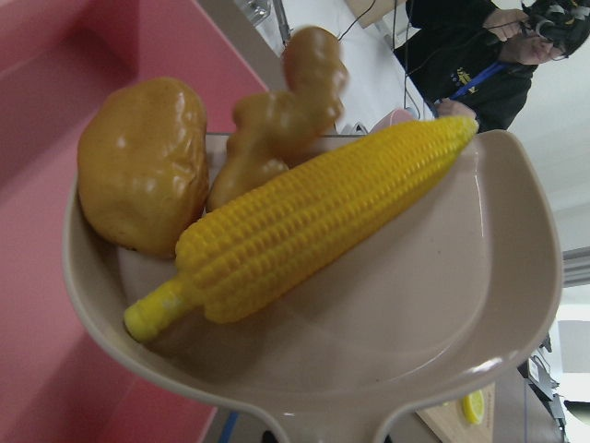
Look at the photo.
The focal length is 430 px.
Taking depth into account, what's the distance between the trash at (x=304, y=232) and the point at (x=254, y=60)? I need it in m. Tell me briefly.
Going straight from the trash at (x=304, y=232) to the point at (x=254, y=60) covers 0.450 meters.
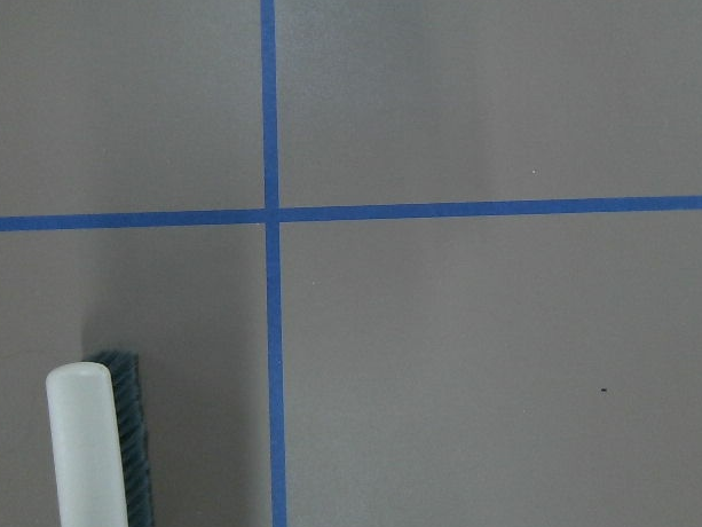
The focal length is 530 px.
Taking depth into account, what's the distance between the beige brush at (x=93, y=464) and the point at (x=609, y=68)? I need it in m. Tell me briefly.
Going straight from the beige brush at (x=93, y=464) to the point at (x=609, y=68) covers 0.426 meters.
